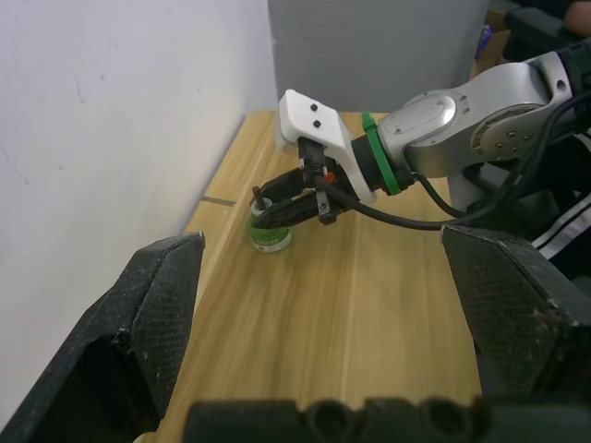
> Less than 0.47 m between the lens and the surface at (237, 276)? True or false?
True.
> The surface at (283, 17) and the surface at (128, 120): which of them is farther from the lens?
surface at (283, 17)
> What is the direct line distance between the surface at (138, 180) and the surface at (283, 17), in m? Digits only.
0.497
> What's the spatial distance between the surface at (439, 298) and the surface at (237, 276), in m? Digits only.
0.179
